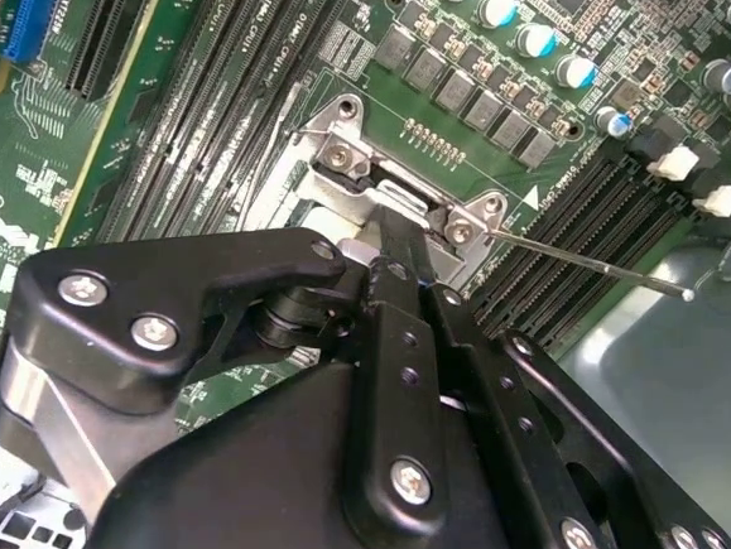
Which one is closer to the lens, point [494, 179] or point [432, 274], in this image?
Point [432, 274].
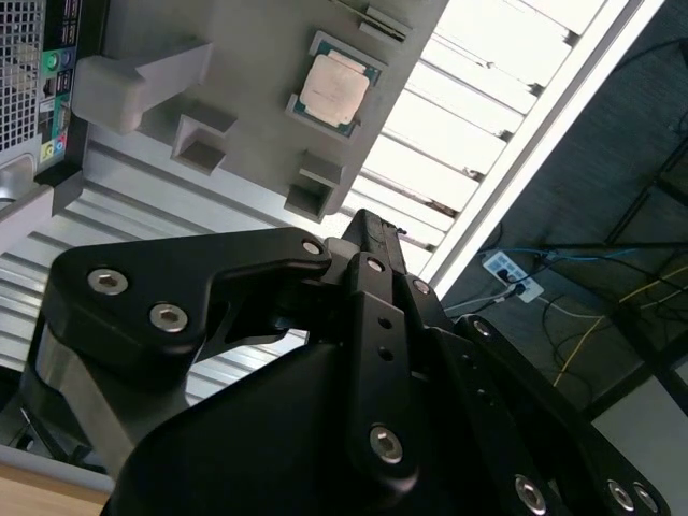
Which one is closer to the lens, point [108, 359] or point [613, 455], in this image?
Point [108, 359].
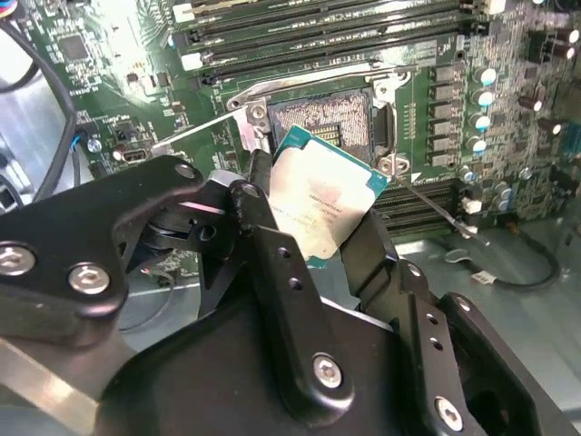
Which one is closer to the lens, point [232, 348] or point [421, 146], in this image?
Point [232, 348].
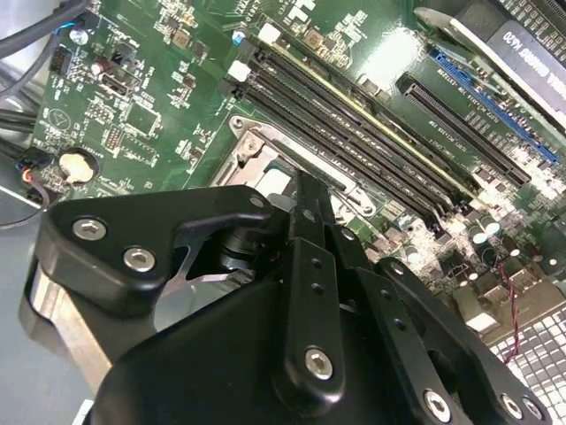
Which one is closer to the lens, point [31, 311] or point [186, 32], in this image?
Point [31, 311].
